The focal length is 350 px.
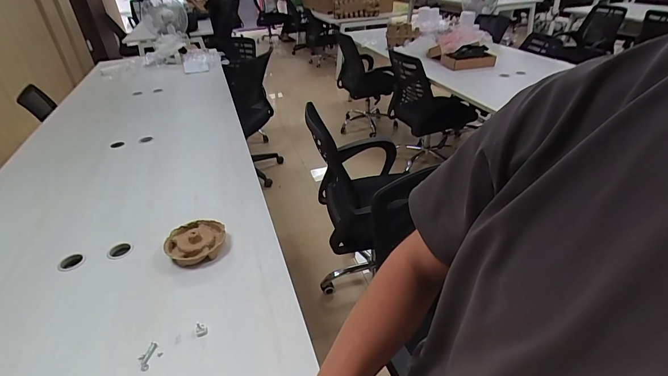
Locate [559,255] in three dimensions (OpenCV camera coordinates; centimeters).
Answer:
(14.3, 4.3, 22.4)

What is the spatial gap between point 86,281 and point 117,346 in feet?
0.804

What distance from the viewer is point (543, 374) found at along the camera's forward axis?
217mm

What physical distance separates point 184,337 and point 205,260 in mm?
218

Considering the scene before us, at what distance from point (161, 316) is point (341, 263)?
1.157 m

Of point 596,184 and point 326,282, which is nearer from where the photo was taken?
point 596,184

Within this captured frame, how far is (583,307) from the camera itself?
204 mm

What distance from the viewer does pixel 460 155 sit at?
0.352m

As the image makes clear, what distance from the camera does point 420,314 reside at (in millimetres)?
457

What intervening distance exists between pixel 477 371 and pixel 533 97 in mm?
219

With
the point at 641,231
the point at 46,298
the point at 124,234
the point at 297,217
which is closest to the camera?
the point at 641,231

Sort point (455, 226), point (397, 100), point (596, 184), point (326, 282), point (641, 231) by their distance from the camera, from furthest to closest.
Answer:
1. point (397, 100)
2. point (326, 282)
3. point (455, 226)
4. point (596, 184)
5. point (641, 231)

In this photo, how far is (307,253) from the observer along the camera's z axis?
1.894m

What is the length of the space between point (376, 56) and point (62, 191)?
2156mm

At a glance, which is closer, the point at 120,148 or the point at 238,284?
the point at 238,284

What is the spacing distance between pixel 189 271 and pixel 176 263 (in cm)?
3.9

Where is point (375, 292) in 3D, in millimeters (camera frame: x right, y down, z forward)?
(52, 130, 442)

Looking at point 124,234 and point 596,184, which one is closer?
point 596,184

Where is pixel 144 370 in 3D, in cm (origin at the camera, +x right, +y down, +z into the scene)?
(-38.2, 36.8, 71.2)

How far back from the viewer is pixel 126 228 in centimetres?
127.3

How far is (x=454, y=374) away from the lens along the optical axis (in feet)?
1.040

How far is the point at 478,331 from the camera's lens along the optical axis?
0.282 m

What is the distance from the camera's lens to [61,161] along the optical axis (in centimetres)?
133.9
